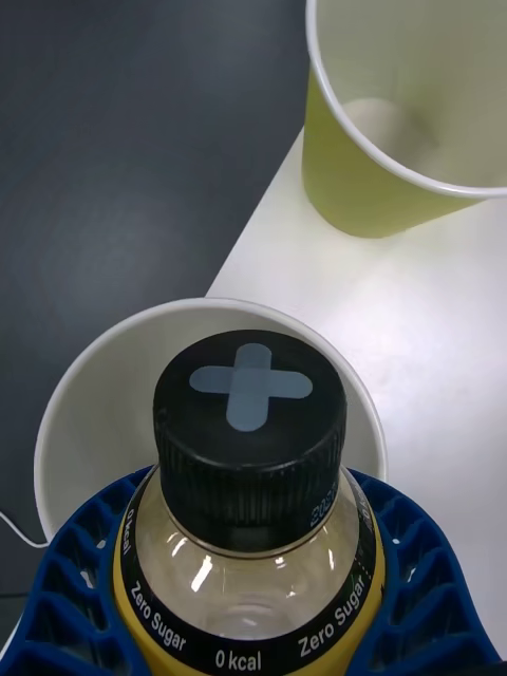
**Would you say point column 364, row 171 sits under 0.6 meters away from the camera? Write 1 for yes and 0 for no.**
1

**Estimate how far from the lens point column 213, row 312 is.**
Roughly 0.245 meters

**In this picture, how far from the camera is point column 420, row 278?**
Roughly 0.469 meters

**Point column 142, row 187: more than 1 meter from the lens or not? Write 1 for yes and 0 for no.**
0

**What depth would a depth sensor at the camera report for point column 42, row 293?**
Roughly 0.479 meters

